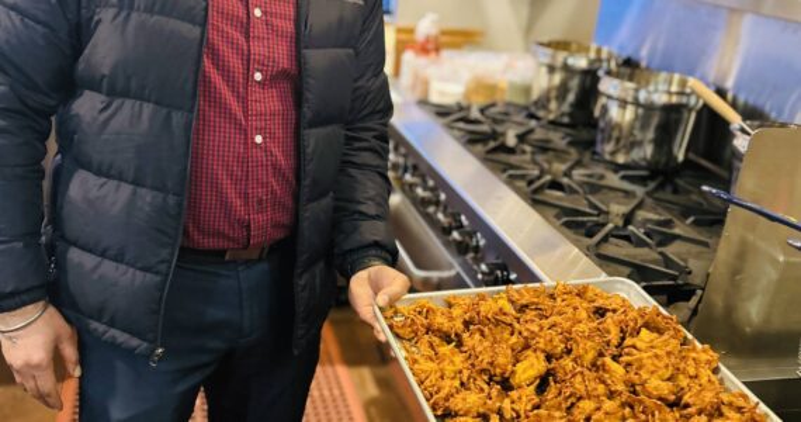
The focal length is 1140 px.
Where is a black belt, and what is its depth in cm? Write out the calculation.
Position in the image: (231, 253)
Endpoints: (179, 256), (287, 242)
Size in pixels = sqrt((287 - 179)^2 + (256 - 242)^2) = 109 px
Physical size ≈ 18.2 cm
Distance = focal length * physical size / size in pixels = 1140 * 18.2 / 109 = 190.3 cm
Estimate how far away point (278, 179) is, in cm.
189.7
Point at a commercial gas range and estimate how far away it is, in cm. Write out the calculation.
Position in the image: (555, 200)
Endpoints: (395, 144), (713, 256)
Size in pixels = sqrt((713 - 395)^2 + (256 - 144)^2) = 337 px
Physical size ≈ 72.9 cm
Distance = focal length * physical size / size in pixels = 1140 * 72.9 / 337 = 246.6 cm
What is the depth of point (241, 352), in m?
1.997
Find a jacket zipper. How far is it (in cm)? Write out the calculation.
Position in the image: (183, 214)
Endpoints: (155, 366), (208, 6)
Size in pixels = sqrt((208 - 155)^2 + (366 - 6)^2) = 364 px
Physical size ≈ 59.8 cm
Distance = focal length * physical size / size in pixels = 1140 * 59.8 / 364 = 187.3 cm
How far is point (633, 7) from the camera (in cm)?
300.1
